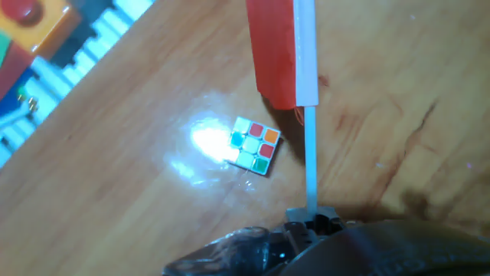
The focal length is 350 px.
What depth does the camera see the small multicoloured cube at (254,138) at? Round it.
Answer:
approximately 42 centimeters
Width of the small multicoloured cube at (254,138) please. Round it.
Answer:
approximately 6 centimeters
